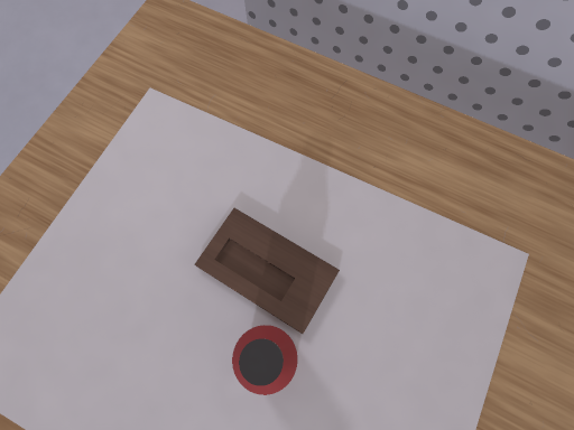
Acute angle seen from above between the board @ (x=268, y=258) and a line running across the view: 32°
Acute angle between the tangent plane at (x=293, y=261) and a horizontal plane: 0°
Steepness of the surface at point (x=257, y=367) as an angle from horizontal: 0°
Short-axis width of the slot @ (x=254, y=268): 1 inch
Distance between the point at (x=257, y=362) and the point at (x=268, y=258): 6 inches
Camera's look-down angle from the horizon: 72°
